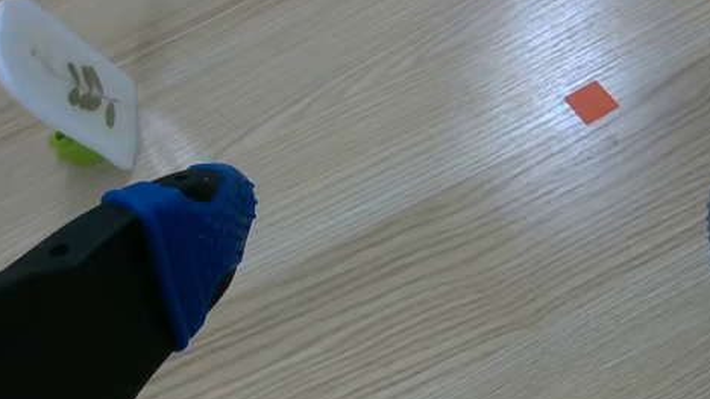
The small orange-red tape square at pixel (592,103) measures 1.9 cm across.
